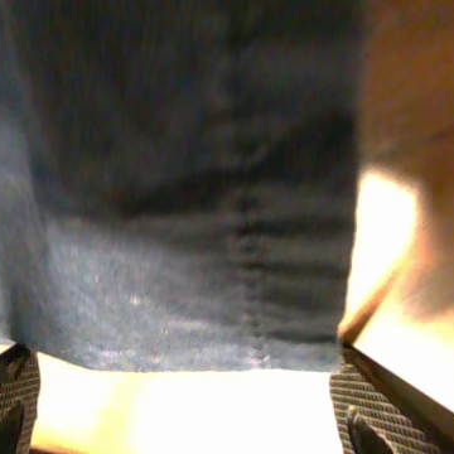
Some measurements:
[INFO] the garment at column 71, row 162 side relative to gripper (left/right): Left.
